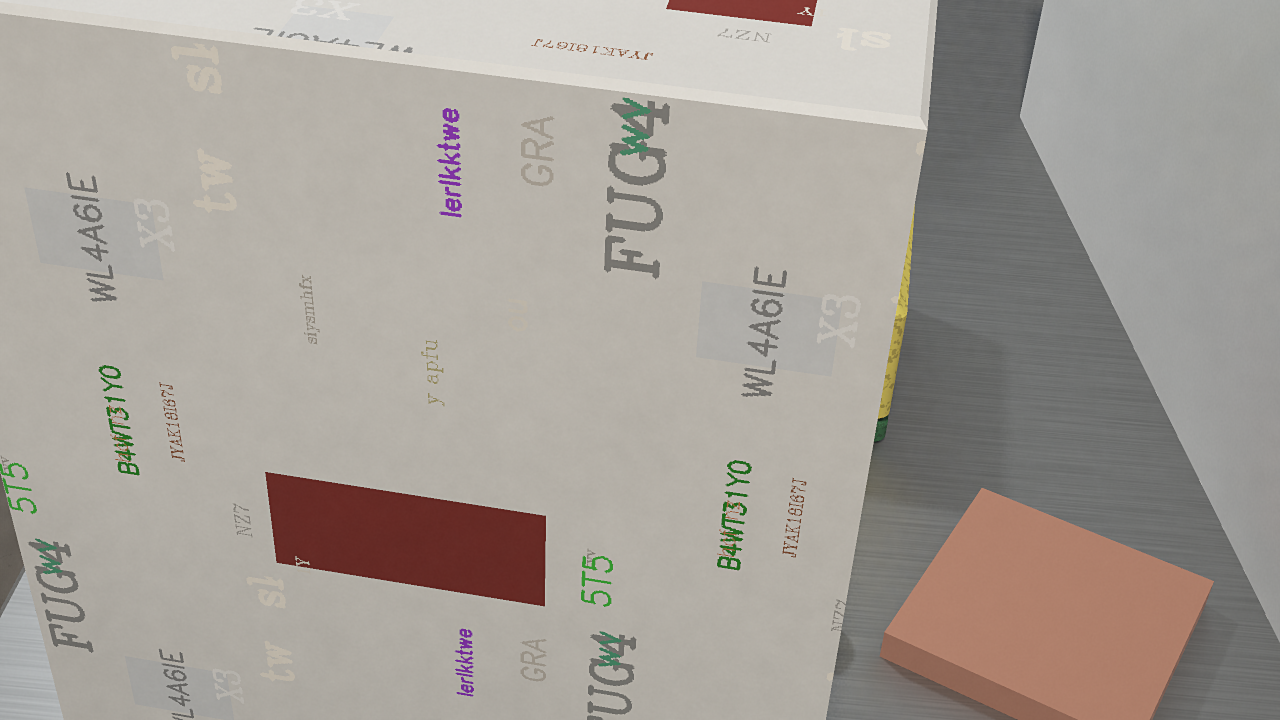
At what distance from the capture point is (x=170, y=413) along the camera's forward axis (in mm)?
185

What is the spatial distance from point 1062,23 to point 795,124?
1.128ft

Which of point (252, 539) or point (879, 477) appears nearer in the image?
point (252, 539)

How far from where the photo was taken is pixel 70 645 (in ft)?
0.70

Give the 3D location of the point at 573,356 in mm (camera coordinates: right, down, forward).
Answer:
(-7, 0, 169)

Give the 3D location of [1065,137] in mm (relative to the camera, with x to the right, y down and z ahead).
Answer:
(121, -63, 465)

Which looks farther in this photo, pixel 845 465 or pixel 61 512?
pixel 61 512

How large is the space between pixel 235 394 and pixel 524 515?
35 mm

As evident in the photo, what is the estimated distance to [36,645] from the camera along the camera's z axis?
319 millimetres

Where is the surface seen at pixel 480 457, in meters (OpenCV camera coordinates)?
(-0.018, 0.011, 0.180)

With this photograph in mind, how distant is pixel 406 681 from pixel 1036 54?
34.7 cm

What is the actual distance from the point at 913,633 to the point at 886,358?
172 mm

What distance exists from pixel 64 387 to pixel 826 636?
91 mm

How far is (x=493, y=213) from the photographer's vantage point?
0.527 feet

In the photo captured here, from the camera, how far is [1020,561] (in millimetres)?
340

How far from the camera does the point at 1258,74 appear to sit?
0.34 meters

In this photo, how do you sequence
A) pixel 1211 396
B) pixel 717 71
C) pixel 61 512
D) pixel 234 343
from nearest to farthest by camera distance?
pixel 717 71, pixel 234 343, pixel 61 512, pixel 1211 396

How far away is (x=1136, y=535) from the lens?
35.9 centimetres

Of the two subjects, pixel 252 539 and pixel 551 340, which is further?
pixel 252 539

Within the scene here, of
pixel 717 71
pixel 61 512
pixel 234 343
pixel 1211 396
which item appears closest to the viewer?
pixel 717 71

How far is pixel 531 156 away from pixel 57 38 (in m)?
0.05

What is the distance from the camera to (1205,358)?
0.37 m

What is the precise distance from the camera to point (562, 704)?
0.20 m
